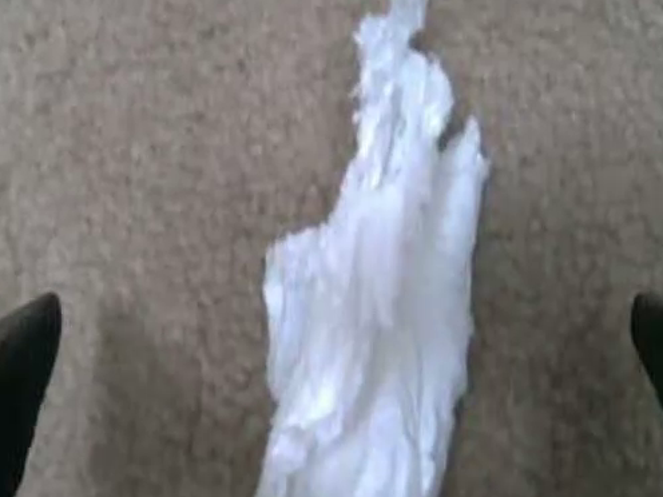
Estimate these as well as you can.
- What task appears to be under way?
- Possibly picking something up off the floor
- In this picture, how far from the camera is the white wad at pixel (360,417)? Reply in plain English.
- 12.5 centimeters from the camera.
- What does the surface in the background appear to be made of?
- Carpet-like fabric
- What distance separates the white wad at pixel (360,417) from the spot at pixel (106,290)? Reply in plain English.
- I get 5.8 centimeters.
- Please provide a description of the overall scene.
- A crumpled, ragged white item resembling tissue lies on a brown, textured surface that looks like carpet. It narrows to a torn tip near the top of the view and continues past the bottom edge. Dark gripper fingertips are partly visible at the left and right edges.
